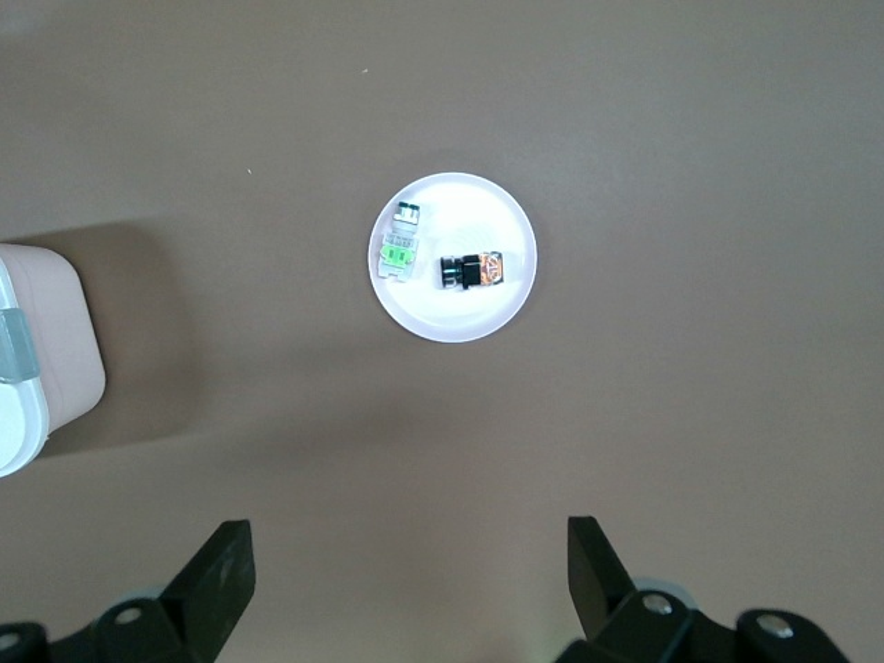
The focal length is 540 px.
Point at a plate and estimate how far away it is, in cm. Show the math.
Position in the image: (471, 217)
Endpoints: (368, 257), (536, 257)
Span in the image = 536 - 368 = 168 px
Physical span ≈ 18.6 cm
Depth = focal length · physical span / span in the image = 540 · 18.6 / 168 = 59.8 cm
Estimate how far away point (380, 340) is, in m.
0.62
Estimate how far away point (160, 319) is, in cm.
61.9
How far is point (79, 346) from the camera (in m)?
0.57
